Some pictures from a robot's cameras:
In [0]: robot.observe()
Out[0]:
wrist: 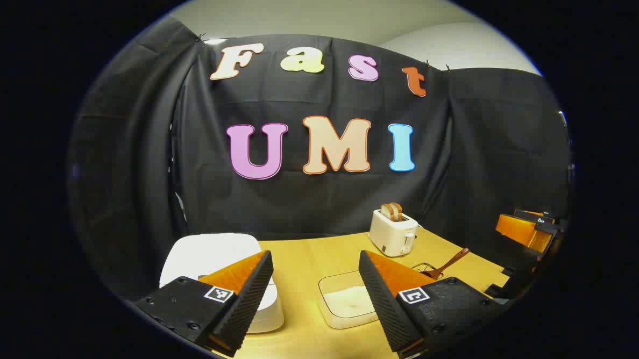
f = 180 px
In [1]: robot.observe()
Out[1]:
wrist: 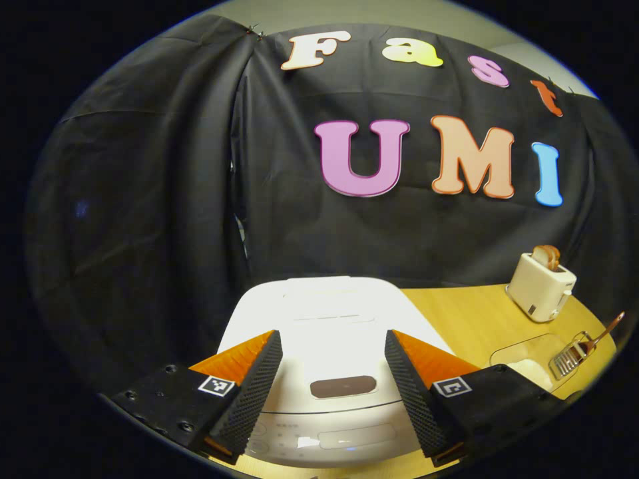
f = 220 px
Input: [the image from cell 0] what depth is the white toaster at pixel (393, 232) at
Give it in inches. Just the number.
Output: 20.6
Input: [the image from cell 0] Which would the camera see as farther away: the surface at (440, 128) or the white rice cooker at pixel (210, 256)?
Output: surface at (440, 128)
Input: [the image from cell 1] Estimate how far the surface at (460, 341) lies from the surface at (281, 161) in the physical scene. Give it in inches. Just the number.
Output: 30.1
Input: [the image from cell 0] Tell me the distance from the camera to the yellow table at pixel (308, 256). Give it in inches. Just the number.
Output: 23.8
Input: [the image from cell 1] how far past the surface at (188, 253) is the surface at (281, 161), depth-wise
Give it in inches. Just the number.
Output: 4.0
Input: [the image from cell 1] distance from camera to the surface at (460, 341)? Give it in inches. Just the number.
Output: 13.7
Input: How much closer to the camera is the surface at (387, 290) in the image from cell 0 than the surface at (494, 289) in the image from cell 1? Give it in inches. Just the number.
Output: 17.7
